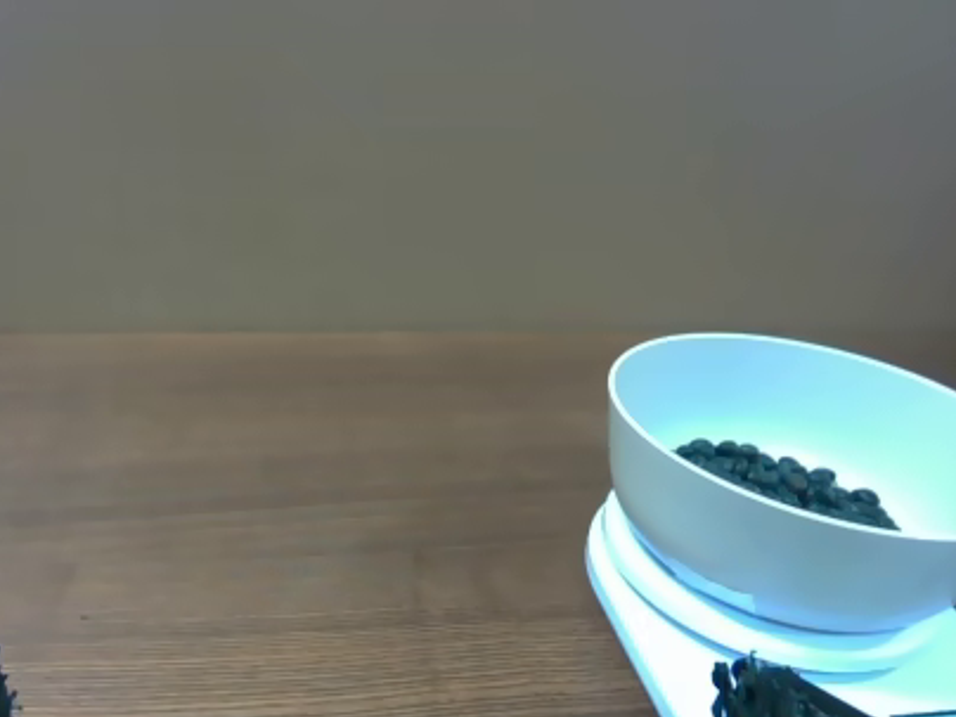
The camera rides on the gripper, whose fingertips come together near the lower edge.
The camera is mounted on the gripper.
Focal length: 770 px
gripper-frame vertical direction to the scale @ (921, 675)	Down.
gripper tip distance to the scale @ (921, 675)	300 millimeters.
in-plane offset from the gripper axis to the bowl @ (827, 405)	219 millimeters right, 85 millimeters down.
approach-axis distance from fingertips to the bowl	275 millimeters.
